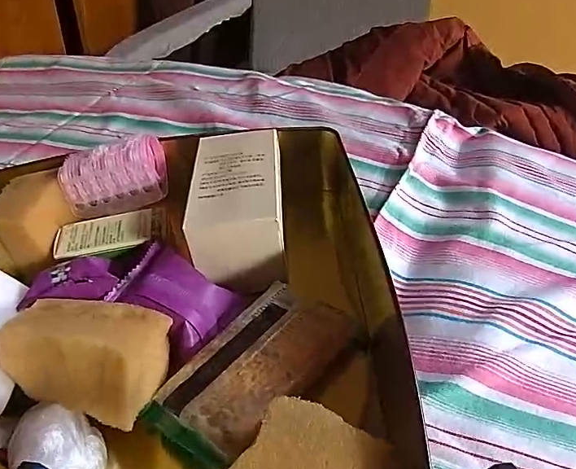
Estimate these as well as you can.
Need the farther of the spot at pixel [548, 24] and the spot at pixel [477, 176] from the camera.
the spot at pixel [548, 24]
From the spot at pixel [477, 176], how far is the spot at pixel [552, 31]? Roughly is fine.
649 millimeters
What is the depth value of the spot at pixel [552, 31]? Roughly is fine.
808 millimeters
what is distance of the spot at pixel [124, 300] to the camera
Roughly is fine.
244 millimeters
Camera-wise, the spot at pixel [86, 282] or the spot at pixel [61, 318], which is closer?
the spot at pixel [61, 318]
